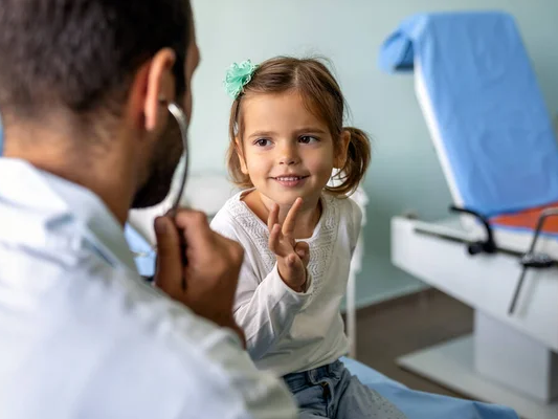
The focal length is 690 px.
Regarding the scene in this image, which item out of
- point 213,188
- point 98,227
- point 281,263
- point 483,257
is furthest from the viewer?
point 483,257

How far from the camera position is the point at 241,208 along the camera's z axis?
109 cm

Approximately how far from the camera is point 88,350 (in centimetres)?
51

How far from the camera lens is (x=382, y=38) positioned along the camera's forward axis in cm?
266

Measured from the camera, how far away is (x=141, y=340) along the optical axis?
519 millimetres

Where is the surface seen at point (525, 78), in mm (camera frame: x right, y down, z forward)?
(868, -464, 2449)

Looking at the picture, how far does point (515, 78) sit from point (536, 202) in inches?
18.0

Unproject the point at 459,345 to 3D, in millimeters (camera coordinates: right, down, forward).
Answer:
(662, 498, 2547)

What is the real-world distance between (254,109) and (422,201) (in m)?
1.87

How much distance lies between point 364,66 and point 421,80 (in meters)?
0.40

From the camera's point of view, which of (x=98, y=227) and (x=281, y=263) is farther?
(x=281, y=263)

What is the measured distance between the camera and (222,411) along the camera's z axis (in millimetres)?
511

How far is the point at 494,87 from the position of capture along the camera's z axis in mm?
2379

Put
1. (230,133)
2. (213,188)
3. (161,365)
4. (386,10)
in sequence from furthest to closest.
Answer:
(386,10) > (213,188) > (230,133) > (161,365)

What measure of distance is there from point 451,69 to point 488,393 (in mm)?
1049

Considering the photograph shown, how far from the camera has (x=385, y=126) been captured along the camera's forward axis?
8.80 ft

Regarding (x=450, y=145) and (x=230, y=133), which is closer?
(x=230, y=133)

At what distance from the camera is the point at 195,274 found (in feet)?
2.33

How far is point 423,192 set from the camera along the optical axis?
2.84 meters

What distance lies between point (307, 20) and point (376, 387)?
1483mm

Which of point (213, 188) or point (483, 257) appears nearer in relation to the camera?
point (213, 188)

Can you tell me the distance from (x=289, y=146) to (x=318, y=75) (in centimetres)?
13

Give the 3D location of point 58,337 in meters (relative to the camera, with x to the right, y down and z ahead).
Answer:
(-0.16, 0.10, 0.51)
